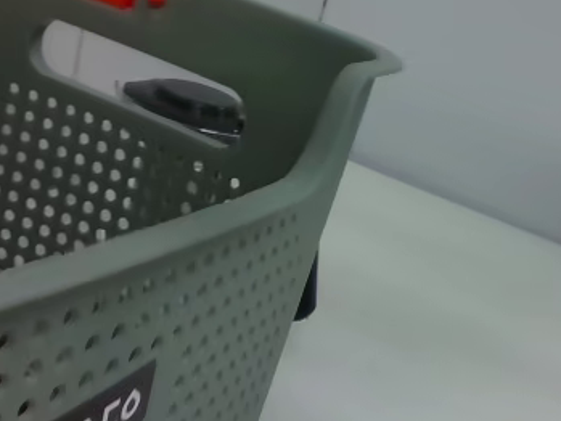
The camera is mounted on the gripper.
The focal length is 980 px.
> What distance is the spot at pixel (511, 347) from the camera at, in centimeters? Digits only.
63.3
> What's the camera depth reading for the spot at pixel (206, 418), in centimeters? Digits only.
32.4
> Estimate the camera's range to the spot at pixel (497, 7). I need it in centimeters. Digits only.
88.1
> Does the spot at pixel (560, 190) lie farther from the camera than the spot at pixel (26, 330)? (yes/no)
Yes.
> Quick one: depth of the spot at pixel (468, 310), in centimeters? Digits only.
67.4
